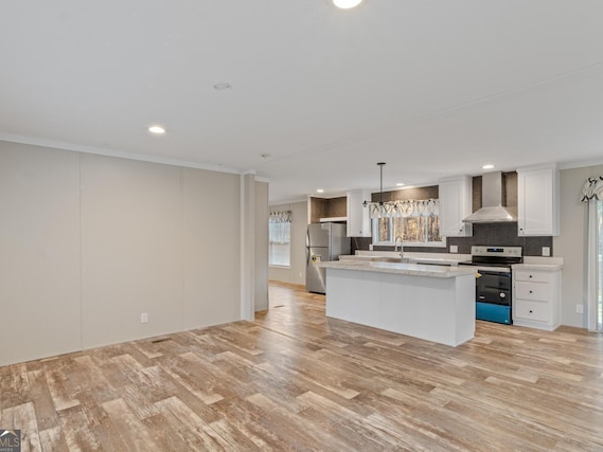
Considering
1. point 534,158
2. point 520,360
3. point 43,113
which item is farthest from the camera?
point 534,158

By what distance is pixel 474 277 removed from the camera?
472 cm

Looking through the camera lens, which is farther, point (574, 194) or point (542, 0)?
point (574, 194)

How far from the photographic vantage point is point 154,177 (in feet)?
14.9

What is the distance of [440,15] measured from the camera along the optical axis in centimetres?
169

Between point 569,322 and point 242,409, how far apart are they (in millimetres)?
4947

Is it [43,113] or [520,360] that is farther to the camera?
[520,360]

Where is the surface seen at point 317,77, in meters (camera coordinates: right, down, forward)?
(0.10, -0.99, 2.33)

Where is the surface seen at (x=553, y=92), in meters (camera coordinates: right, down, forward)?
(1.83, -0.97, 2.58)

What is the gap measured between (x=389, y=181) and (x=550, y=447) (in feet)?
16.4

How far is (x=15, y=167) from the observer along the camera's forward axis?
3539mm

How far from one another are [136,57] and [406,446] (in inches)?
114

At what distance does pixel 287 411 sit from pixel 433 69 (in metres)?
2.61

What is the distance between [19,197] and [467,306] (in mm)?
5297

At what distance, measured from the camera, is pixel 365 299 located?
5.22m

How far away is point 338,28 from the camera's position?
1784mm

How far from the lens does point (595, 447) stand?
2.25 metres

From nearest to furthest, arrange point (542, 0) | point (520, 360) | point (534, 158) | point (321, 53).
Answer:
point (542, 0)
point (321, 53)
point (520, 360)
point (534, 158)

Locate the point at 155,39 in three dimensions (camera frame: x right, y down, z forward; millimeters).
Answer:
(-786, -1000, 1849)

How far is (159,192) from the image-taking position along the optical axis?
15.1 ft

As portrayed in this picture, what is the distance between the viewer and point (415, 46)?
195 centimetres

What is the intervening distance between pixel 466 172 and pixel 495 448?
14.5ft

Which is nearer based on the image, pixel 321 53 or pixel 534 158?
pixel 321 53
